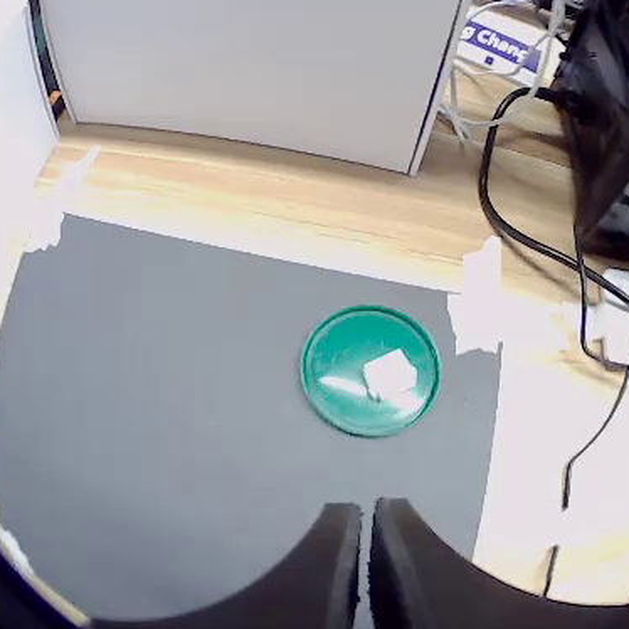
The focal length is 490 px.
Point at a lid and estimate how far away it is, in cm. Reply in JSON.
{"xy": [338, 354], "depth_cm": 29.3}
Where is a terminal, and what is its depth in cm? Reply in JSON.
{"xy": [391, 374], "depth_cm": 28.9}
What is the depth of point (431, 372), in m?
0.29
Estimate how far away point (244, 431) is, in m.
0.26
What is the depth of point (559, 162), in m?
0.40
